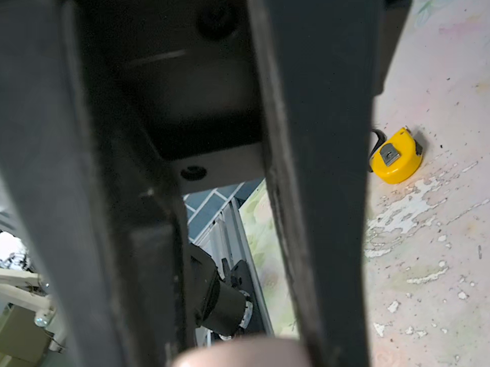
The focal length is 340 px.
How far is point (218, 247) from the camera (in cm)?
69.5
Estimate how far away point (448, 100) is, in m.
0.420
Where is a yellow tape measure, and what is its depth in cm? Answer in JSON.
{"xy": [397, 154], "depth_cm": 40.6}
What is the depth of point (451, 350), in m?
0.277
